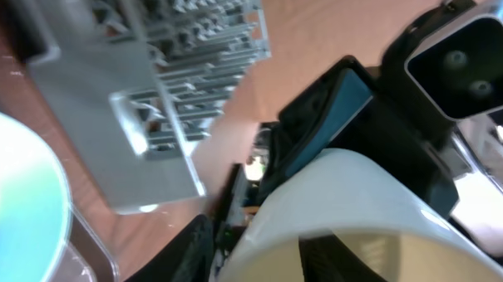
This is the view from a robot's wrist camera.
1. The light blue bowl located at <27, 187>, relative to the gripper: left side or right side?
To line up with the light blue bowl located at <27, 187>, the gripper must shift left.
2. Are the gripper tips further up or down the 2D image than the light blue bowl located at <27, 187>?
The gripper tips are further down in the 2D image.
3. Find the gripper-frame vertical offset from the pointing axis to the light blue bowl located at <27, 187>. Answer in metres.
The up/down move of the end effector in its own frame that lines it up with the light blue bowl located at <27, 187> is 0.029 metres down.
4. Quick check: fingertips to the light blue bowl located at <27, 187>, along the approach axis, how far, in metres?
In the pointing direction, the distance still to close between the jaws and the light blue bowl located at <27, 187> is 0.060 metres.
